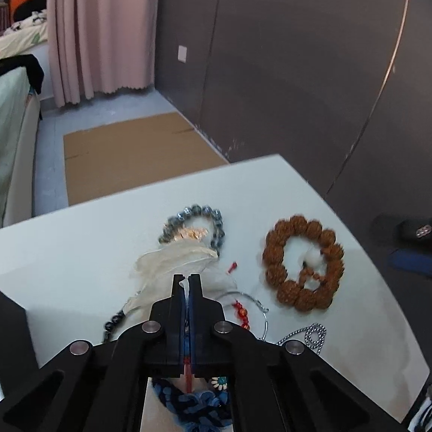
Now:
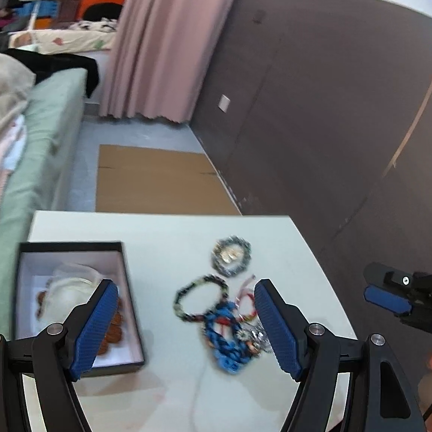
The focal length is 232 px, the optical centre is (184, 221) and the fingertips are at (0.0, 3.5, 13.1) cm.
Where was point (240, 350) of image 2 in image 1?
[219, 405]
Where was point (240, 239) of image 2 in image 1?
[204, 208]
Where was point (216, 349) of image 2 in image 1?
[173, 415]
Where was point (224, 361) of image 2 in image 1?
[191, 431]
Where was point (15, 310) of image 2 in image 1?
out of view
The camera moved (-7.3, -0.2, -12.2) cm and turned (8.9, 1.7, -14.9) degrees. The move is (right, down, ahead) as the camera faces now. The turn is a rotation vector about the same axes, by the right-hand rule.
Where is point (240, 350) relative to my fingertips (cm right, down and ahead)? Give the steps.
In image 1: (219, 405)
Lens distortion: too large to triangulate
Depth ~ 21.3 cm
Right of the camera ~ 5.9 cm
Down from the camera ~ 13.7 cm
From the fingertips = (right, down, depth) - fingertips = (5.9, 13.7, 21.3) - (0.0, 3.5, 13.1) = (5.9, 10.2, 8.2) cm
Would closing now pinch that exact spot? no
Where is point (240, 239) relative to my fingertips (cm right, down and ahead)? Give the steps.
In image 1: (204, 208)
Lens distortion: small
Without the rotation = (204, 208) rotated by (-8.9, -1.7, 14.9) degrees = (195, 248)
Parallax in x = 195 - 240 = -45 px
Pixels from centre = 195 - 184 = 11 px
Depth = (focal length * move right - pixels from centre * move ahead) / parallax = (232 * (-7.3) - 11 * (-12.2)) / (-45) = (-1693.6 - (-134.2)) / (-45) = -1559.4 / (-45) = 34.7 cm
Right of the camera ~ 8.5 cm
Down from the camera ~ 2.8 cm
From the fingertips = (right, down, depth) - fingertips = (8.5, 2.8, 34.7) - (0.0, 3.5, 13.1) = (8.5, -0.7, 21.6) cm
Would closing now pinch that exact spot? no
